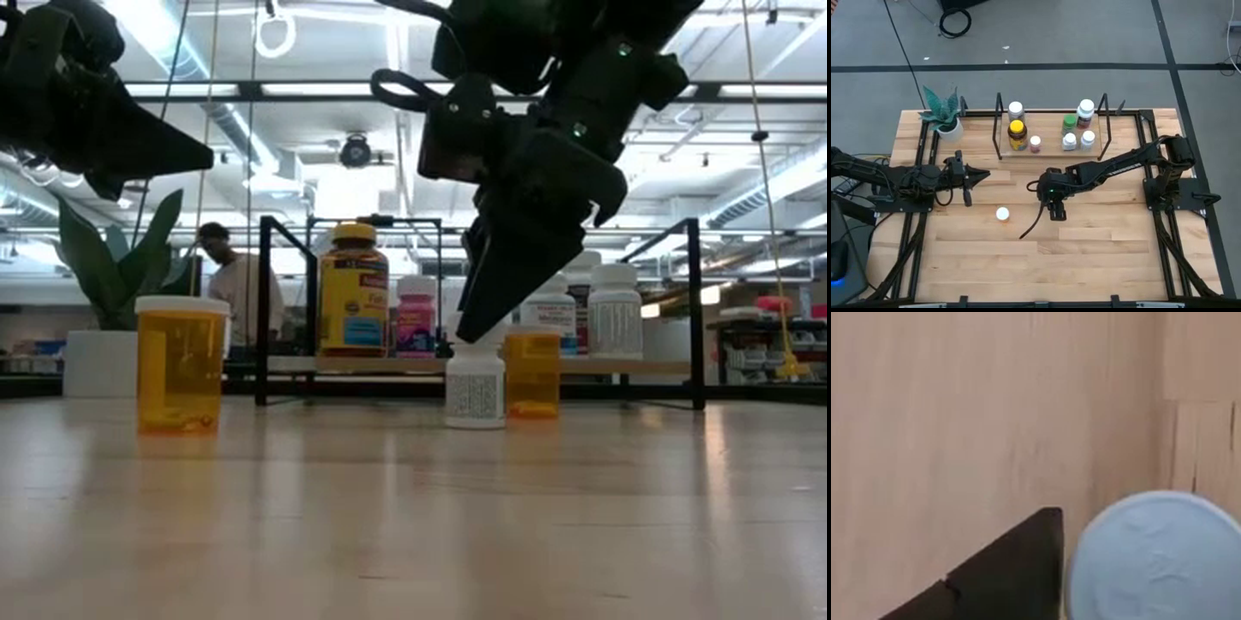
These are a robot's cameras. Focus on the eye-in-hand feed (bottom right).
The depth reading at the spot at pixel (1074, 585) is 9 cm.
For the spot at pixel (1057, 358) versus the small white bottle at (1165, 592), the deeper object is the spot at pixel (1057, 358).
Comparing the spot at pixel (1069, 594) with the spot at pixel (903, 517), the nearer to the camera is the spot at pixel (1069, 594).
